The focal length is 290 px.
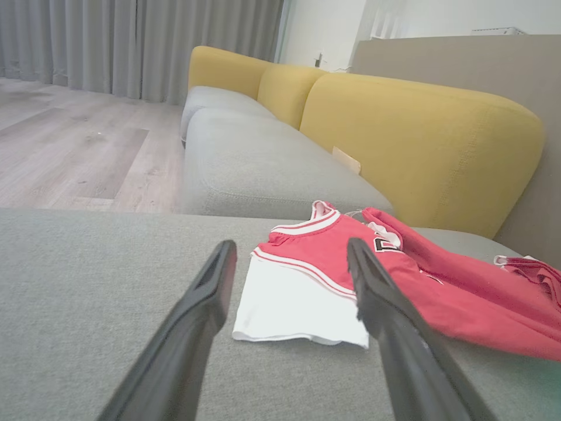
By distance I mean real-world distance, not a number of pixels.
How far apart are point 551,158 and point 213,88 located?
2395 mm

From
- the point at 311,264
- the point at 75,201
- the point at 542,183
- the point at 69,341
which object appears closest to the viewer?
the point at 69,341

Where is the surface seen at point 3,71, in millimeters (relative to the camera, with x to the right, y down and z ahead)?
(-2830, -1424, 2900)

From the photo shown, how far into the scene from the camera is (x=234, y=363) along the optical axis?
0.717ft

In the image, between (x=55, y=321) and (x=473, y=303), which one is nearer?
(x=55, y=321)

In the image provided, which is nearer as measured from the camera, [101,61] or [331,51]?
[331,51]

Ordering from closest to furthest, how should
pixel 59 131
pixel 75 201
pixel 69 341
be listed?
pixel 69 341 → pixel 75 201 → pixel 59 131

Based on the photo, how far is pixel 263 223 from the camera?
46.1cm

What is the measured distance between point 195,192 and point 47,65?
3523mm

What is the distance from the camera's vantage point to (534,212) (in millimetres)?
771

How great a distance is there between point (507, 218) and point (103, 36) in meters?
3.798

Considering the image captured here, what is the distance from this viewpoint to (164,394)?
5.4 centimetres

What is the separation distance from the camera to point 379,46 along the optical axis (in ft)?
5.095

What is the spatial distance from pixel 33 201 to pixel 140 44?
2.809 metres

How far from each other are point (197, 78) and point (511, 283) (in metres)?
2.882

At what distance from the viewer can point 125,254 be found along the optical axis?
0.313 meters

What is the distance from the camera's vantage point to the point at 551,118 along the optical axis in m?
0.744

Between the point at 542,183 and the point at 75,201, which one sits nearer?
the point at 542,183

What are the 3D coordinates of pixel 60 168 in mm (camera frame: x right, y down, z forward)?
(-1007, -192, 1318)

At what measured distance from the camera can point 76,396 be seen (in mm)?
177

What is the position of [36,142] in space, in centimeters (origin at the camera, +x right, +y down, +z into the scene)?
(-130.5, -36.2, 153.5)

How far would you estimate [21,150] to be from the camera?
139.8 cm

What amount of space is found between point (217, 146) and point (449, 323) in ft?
2.558
